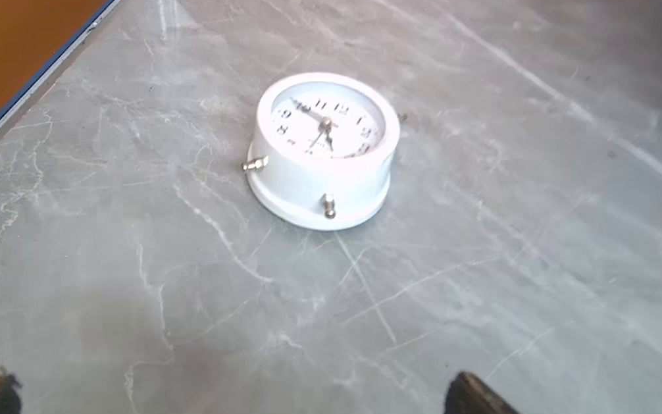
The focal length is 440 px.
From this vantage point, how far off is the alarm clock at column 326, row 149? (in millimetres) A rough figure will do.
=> 248 mm
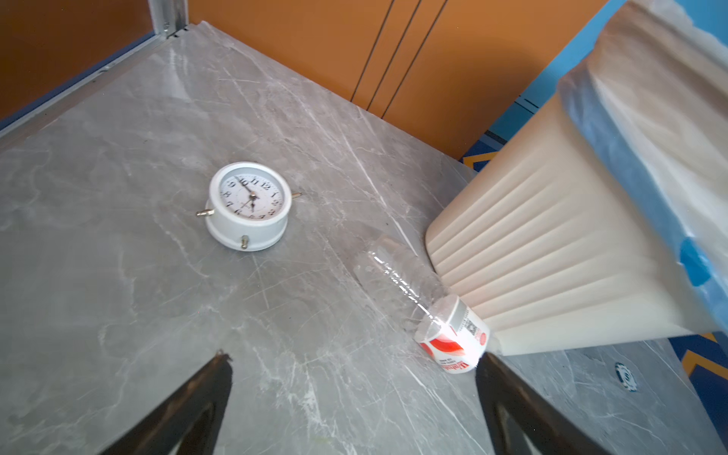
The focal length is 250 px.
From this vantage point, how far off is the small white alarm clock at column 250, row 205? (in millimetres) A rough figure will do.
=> 268 mm
